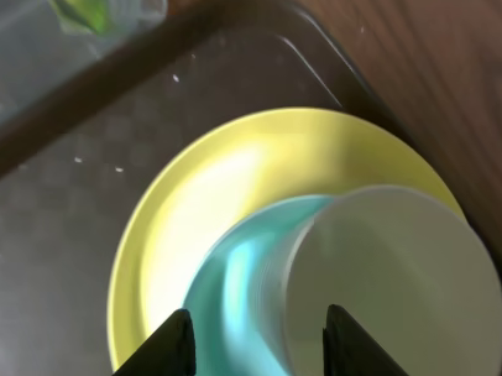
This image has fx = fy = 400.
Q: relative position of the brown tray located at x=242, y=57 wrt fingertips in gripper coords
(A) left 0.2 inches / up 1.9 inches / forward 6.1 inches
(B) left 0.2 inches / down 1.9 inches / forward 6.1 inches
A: A
